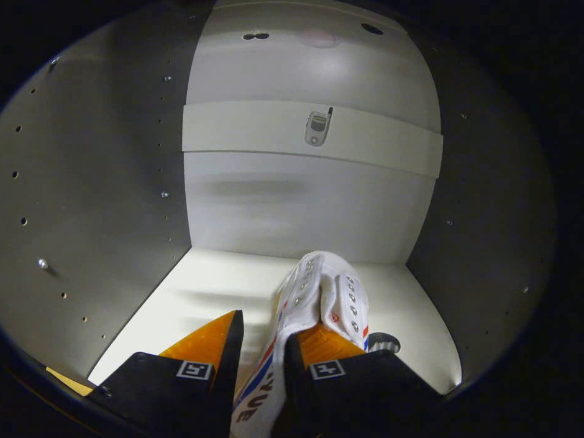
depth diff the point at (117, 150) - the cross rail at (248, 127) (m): -0.096
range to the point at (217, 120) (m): 0.203
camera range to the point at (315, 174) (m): 0.231
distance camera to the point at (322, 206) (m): 0.247
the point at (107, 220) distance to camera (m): 0.113
